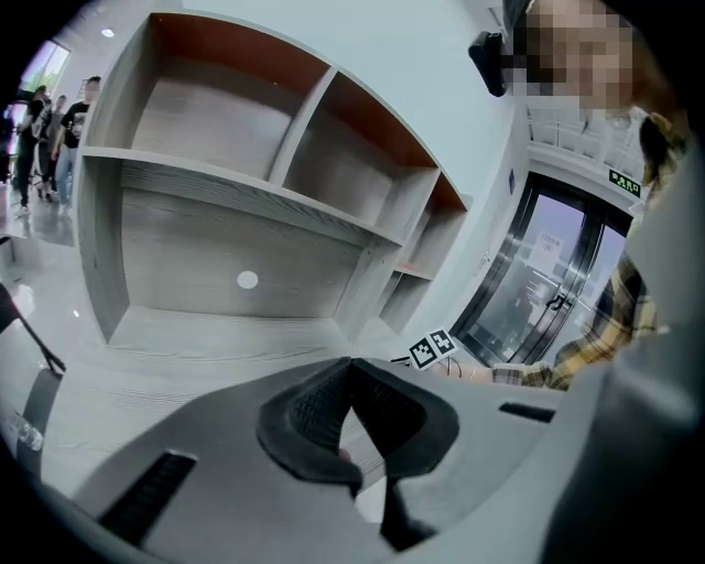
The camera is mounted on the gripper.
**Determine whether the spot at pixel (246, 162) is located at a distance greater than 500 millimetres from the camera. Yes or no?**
no

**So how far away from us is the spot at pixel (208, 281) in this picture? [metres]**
0.316 metres

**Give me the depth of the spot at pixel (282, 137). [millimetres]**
259 millimetres

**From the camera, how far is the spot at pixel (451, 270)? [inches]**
37.0 inches

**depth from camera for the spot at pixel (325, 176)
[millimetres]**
344 millimetres

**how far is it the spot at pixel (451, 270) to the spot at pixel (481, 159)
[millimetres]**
651 millimetres

